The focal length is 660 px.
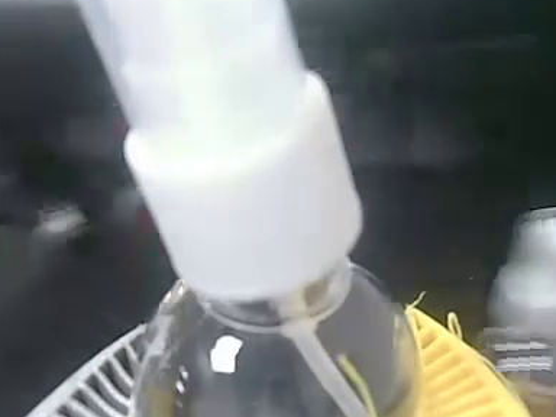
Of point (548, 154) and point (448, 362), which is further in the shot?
point (548, 154)

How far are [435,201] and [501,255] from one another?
0.183ft

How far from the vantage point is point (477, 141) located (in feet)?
1.186

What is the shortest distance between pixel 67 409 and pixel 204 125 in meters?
0.052

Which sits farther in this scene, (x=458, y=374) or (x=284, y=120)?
(x=458, y=374)

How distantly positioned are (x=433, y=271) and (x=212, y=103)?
0.369 m

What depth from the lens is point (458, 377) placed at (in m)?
0.102

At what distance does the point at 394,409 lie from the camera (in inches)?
3.61

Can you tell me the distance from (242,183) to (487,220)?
347 mm

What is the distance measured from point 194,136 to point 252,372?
3.2cm

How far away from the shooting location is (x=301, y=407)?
0.085m

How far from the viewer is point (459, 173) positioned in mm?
377

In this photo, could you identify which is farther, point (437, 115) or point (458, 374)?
point (437, 115)

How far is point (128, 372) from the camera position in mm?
104

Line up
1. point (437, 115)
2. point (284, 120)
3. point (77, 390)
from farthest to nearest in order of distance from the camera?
point (437, 115), point (77, 390), point (284, 120)

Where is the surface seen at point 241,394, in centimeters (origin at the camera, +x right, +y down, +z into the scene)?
(-0.5, 2.4, 8.5)

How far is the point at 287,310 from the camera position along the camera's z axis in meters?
0.082

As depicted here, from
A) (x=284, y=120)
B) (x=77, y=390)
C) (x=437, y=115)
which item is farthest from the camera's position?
(x=437, y=115)

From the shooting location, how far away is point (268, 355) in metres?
0.084

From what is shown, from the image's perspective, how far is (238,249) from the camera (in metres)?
0.075

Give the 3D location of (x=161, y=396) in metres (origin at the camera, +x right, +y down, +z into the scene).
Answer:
(-0.016, 0.026, 0.092)

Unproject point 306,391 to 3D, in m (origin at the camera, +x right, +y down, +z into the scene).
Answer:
(0.004, 0.024, 0.085)
